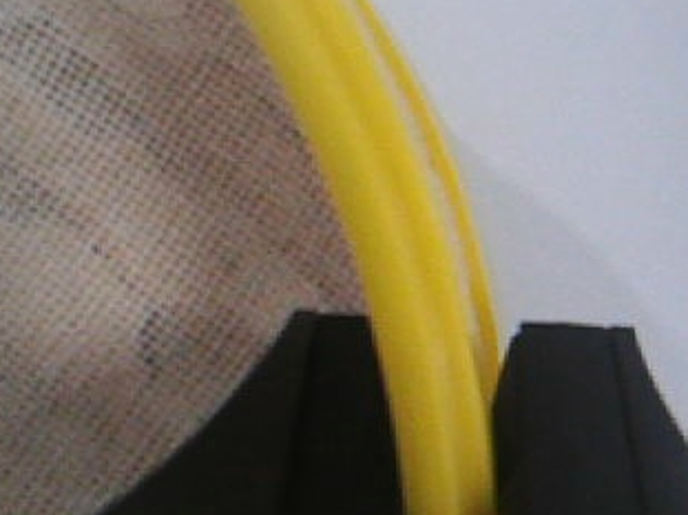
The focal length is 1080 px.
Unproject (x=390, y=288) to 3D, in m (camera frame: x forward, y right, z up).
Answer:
(0.089, 0.004, -0.003)

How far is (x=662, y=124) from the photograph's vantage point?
27.2cm

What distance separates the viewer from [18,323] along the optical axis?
0.151 metres

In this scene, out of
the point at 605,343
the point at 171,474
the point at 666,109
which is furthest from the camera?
the point at 666,109

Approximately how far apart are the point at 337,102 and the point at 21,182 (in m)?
0.072

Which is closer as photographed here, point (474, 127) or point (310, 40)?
point (310, 40)

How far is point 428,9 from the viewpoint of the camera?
27.7 cm

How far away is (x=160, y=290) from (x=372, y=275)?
62 mm

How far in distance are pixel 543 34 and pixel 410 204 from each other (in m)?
0.198

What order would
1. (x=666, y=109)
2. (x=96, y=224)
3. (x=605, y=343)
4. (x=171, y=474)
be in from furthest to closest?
(x=666, y=109), (x=96, y=224), (x=605, y=343), (x=171, y=474)

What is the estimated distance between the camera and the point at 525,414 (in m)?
0.097

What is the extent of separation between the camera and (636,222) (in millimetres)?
268

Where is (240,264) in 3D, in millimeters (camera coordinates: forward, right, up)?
(143, -13, -1)

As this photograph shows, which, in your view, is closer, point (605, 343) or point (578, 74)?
point (605, 343)

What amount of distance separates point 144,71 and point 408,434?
7.1cm

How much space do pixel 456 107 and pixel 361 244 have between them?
0.620ft

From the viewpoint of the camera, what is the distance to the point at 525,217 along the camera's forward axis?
269 millimetres

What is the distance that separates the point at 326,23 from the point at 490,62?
0.191 m

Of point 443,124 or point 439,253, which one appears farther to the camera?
point 443,124

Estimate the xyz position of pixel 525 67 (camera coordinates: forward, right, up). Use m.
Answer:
(0.274, 0.047, 0.049)

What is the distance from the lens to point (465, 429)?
0.090 metres

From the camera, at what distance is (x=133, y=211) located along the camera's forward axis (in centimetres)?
14.5

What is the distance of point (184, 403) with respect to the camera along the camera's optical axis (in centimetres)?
14.7
